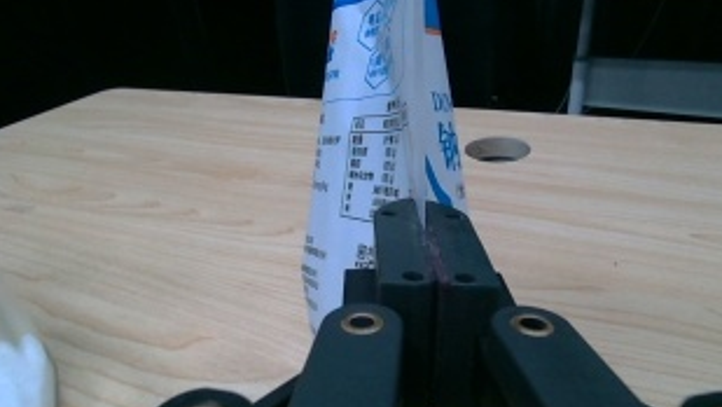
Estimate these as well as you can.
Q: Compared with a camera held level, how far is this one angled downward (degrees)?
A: 29 deg
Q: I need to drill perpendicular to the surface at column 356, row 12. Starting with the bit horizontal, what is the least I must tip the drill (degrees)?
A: 25 deg
